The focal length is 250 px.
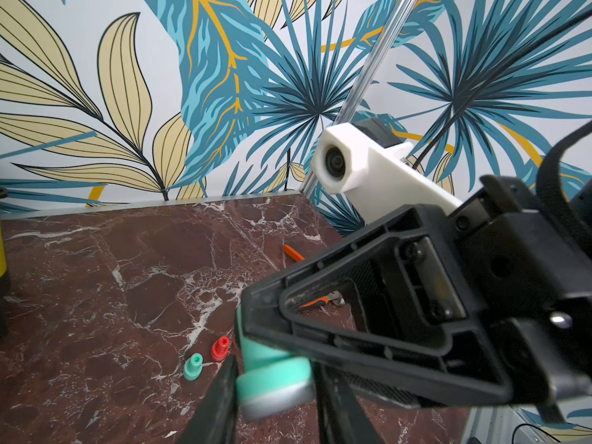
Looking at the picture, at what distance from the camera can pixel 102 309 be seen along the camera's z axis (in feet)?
1.203

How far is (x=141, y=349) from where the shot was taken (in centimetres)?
35.7

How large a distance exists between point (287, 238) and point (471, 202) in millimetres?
622

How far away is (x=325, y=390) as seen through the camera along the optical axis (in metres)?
0.075

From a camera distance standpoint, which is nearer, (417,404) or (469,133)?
(417,404)

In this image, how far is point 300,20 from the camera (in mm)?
557

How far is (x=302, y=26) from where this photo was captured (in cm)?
56.9

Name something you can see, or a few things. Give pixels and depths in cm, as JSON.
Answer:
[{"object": "pale grey cap", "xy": [276, 404], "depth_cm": 7.6}]

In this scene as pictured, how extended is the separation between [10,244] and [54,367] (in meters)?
0.217

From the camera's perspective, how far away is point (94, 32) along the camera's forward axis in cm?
34.9

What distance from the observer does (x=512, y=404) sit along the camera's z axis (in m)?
0.077

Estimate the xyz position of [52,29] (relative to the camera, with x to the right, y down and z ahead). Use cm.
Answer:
(-34.0, -25.2, 31.9)

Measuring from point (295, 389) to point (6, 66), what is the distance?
0.526 meters

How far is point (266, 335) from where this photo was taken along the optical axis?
7.8 centimetres

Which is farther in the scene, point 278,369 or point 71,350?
point 71,350

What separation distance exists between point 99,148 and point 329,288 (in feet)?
1.769

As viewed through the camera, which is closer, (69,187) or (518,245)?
(518,245)

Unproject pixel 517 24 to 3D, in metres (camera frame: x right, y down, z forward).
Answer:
(0.473, -0.399, 0.573)
